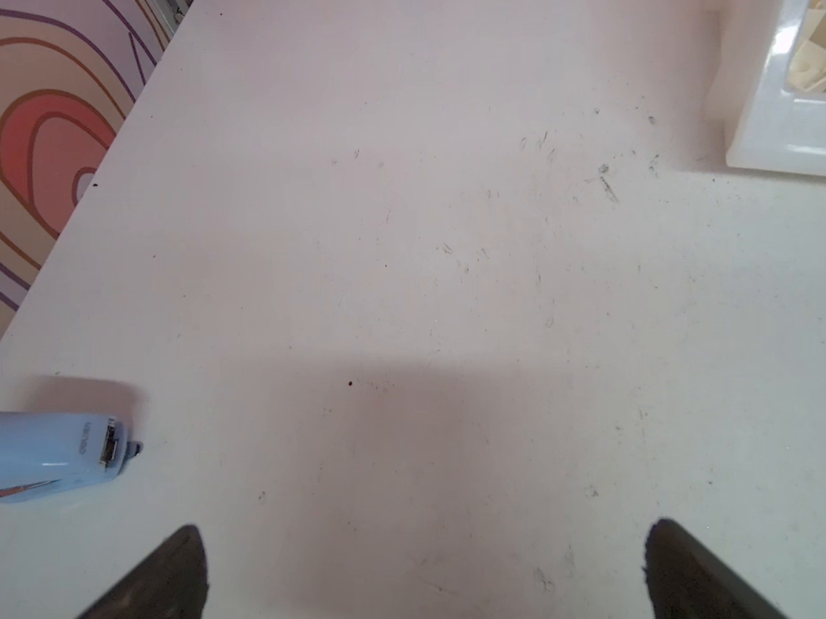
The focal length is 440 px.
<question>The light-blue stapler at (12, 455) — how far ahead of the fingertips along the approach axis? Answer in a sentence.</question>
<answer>The forward offset of the light-blue stapler at (12, 455) from the gripper's fingertips along the gripper's pointing direction is 2 inches.</answer>
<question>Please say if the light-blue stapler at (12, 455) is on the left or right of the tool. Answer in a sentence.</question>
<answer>To grasp the light-blue stapler at (12, 455), the jaws have to slide left.</answer>
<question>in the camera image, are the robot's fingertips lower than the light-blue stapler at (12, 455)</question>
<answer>Yes.</answer>
